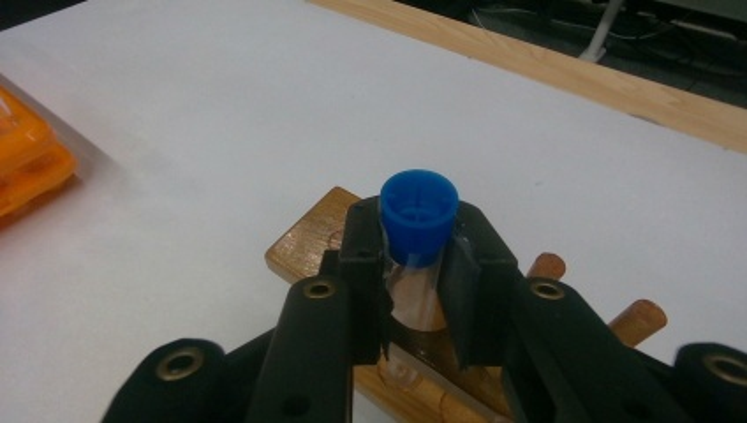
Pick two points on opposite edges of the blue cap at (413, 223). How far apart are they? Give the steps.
Physical span ≈ 2.0 cm
Edges: (406, 263), (424, 171)
Span in pixels = √((424 − 406)² + (263 − 171)²) = 94 px
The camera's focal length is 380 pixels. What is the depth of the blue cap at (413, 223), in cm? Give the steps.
Depth = focal length × physical span ÷ span in pixels = 380 × 2.0 ÷ 94 = 8.1 cm
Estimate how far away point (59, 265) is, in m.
0.21
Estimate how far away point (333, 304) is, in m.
0.07
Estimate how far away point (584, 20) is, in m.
1.70
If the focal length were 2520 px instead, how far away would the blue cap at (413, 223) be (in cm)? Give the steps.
Depth = focal length × physical span ÷ span in pixels = 2520 × 2.0 ÷ 94 = 53.6 cm
